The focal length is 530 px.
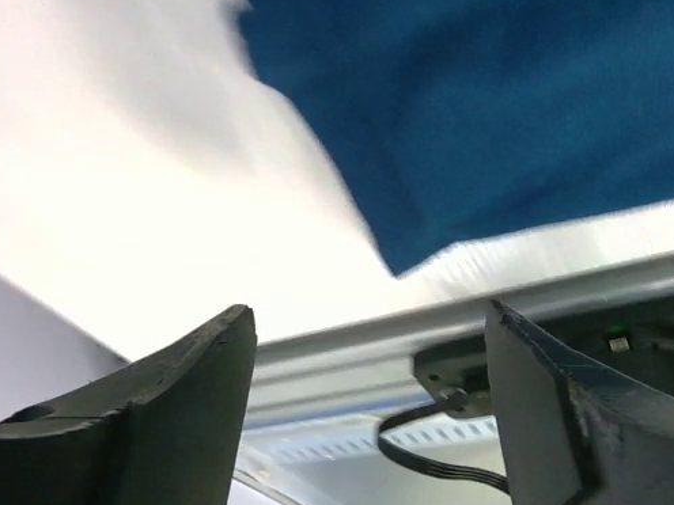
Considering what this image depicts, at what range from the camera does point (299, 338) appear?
0.918ft

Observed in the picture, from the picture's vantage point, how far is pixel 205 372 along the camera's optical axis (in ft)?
0.354

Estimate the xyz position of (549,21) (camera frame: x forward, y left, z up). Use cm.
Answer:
(13.2, -5.5, 6.0)

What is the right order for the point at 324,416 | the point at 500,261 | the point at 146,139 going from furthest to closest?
the point at 324,416 → the point at 500,261 → the point at 146,139

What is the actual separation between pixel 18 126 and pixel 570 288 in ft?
0.732

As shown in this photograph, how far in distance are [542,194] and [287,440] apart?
0.271 meters

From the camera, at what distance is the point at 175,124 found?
0.180 meters

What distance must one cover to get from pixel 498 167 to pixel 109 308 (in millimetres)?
203

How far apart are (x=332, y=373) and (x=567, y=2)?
0.224m

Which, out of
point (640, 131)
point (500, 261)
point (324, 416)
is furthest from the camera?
point (324, 416)

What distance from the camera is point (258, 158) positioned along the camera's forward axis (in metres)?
0.187

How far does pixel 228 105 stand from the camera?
0.172 meters

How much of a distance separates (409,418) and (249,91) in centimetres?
19.0

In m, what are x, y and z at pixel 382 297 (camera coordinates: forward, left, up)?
(0.243, -0.021, -0.021)

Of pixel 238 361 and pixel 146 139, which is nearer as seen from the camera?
pixel 238 361

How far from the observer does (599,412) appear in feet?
0.243

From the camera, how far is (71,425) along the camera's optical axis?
0.067m

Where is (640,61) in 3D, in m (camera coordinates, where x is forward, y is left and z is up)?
(0.138, -0.082, 0.052)

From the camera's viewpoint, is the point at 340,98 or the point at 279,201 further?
the point at 279,201

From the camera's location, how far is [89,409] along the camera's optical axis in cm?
7.7

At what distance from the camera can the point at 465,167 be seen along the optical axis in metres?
0.170

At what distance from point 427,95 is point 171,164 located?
96 mm

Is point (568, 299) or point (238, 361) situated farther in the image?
point (568, 299)
